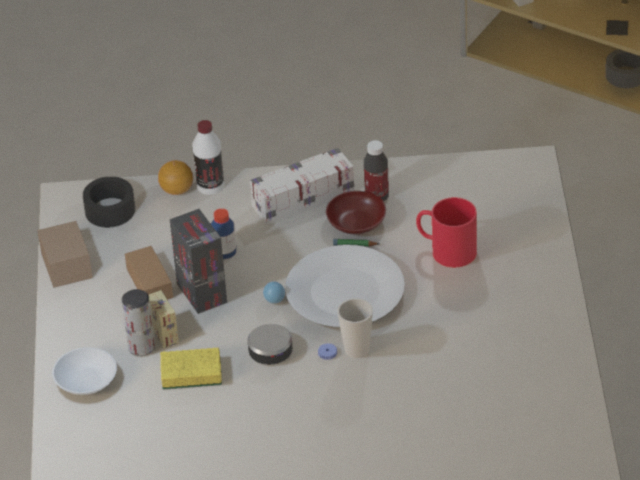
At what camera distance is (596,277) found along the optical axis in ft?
20.498

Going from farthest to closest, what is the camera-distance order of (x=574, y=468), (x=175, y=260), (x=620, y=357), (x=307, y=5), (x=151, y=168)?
(x=307, y=5) > (x=151, y=168) > (x=620, y=357) > (x=175, y=260) > (x=574, y=468)

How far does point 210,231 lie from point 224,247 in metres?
0.178

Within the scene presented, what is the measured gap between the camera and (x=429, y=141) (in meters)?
6.657

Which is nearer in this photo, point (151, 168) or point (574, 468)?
point (574, 468)

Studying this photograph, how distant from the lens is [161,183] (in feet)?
17.102

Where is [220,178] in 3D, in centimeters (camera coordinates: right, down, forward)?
(-20.3, -12.5, 522.6)

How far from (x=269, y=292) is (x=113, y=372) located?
1.151 feet

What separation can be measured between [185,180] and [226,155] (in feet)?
4.764

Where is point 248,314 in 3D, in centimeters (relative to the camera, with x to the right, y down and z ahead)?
(-13.9, 14.4, 497.3)

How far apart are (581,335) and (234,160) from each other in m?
1.930

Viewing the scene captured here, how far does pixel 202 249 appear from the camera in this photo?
487.9 cm

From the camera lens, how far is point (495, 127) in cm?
668.6

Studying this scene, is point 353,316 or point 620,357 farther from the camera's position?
point 620,357

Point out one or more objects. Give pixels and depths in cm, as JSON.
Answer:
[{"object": "gear", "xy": [327, 351], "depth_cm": 487.4}, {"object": "mug", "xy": [452, 231], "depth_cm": 498.0}]

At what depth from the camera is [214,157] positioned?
5179 mm

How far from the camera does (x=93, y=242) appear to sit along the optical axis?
5148mm

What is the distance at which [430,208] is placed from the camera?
5.177 metres
